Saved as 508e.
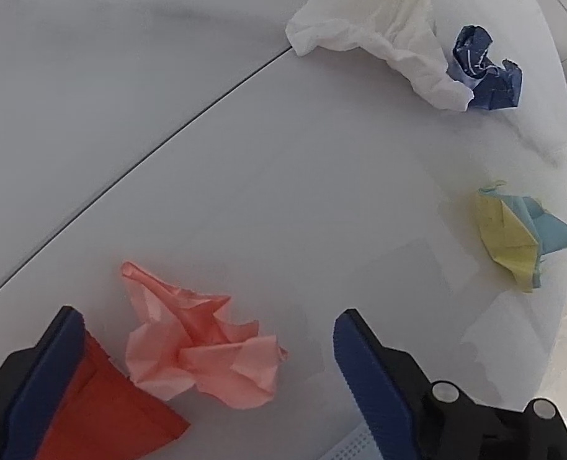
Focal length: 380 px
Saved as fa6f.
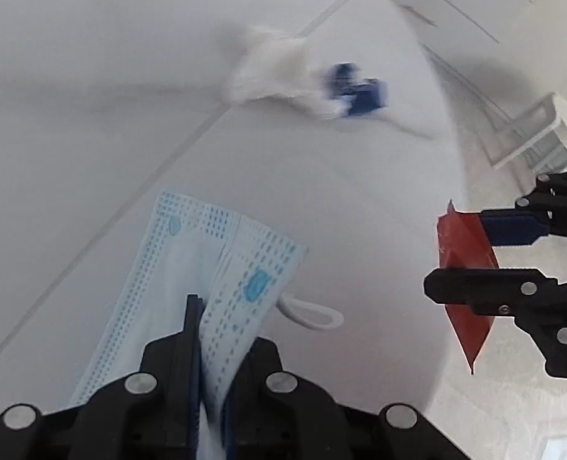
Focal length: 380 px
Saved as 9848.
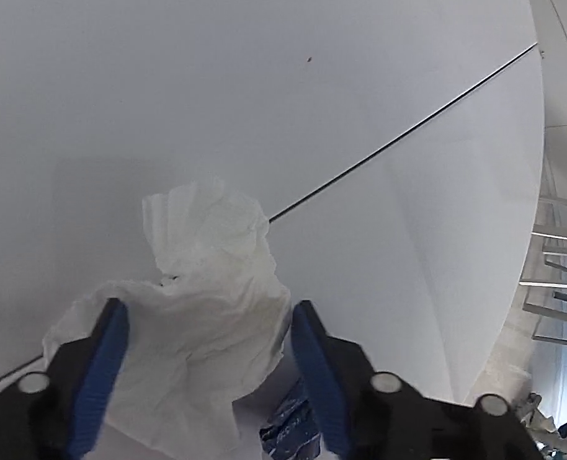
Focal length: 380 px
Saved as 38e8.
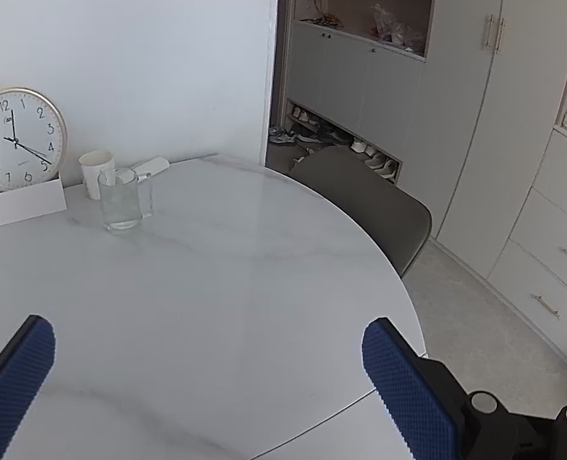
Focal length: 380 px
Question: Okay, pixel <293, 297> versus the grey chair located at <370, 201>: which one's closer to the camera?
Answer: Pixel <293, 297>

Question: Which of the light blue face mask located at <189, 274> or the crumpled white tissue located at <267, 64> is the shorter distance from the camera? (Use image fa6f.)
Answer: The light blue face mask

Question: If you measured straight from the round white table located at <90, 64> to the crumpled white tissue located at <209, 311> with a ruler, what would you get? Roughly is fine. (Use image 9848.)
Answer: 90 mm

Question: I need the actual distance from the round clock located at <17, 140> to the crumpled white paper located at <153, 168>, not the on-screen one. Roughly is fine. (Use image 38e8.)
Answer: 371 mm

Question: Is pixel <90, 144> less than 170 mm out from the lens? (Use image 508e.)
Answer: Yes

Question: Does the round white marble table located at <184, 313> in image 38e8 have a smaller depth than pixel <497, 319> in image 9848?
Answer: No

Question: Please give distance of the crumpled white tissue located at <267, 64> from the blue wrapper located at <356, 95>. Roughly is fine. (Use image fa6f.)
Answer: 82 mm

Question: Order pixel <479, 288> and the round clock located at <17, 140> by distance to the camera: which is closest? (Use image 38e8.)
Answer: The round clock located at <17, 140>

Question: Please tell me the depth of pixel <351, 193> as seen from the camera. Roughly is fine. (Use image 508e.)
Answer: 155 mm

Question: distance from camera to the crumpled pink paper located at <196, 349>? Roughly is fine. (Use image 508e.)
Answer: 111 mm

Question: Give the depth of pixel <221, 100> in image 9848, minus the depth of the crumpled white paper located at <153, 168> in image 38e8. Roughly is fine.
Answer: -837 mm

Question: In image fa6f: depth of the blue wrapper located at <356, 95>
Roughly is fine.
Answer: 318 mm

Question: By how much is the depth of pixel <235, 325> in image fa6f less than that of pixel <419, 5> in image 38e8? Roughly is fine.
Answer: 1772 mm

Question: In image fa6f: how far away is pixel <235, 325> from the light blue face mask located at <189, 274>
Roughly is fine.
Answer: 38 mm

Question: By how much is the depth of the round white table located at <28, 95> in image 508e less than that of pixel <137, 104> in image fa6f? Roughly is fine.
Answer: 140 mm

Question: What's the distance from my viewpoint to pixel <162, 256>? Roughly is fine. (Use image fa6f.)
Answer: 129 mm

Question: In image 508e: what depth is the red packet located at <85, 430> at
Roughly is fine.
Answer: 96 mm

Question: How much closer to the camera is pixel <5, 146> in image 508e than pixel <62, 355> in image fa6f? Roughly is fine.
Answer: 66 mm

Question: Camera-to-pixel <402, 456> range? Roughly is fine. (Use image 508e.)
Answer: 70 mm

